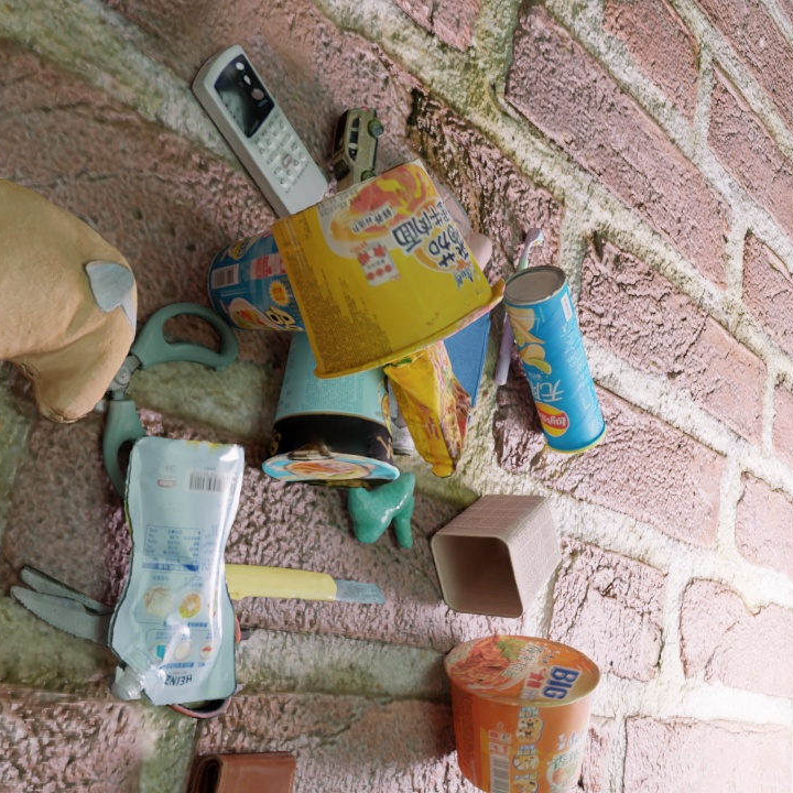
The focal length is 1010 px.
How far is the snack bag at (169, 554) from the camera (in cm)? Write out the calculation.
Opposite edges: (181, 438), (169, 704)
Actual size across the line of sight ≈ 19.1 cm
Size in pixels = √((181 − 169)² + (704 − 438)²) = 266 px
Distance = focal length × actual size ÷ size in pixels = 1010 × 19.1 ÷ 266 = 72.5 cm
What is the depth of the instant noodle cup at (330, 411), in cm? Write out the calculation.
Opposite edges: (304, 333), (304, 482)
Actual size across the line of sight ≈ 12.3 cm
Size in pixels = 482 − 333 = 149 px
Distance = focal length × actual size ÷ size in pixels = 1010 × 12.3 ÷ 149 = 83.4 cm
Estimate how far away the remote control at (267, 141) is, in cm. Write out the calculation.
Opposite edges: (211, 59), (308, 206)
Actual size across the line of sight ≈ 14.6 cm
Size in pixels = √((308 − 211)² + (206 − 59)²) = 176 px
Distance = focal length × actual size ÷ size in pixels = 1010 × 14.6 ÷ 176 = 83.8 cm
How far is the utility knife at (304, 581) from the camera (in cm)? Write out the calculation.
Opposite edges: (226, 581), (378, 586)
Actual size across the line of sight ≈ 12.8 cm
Size in pixels = √((378 − 226)² + (586 − 581)²) = 152 px
Distance = focal length × actual size ÷ size in pixels = 1010 × 12.8 ÷ 152 = 85.1 cm
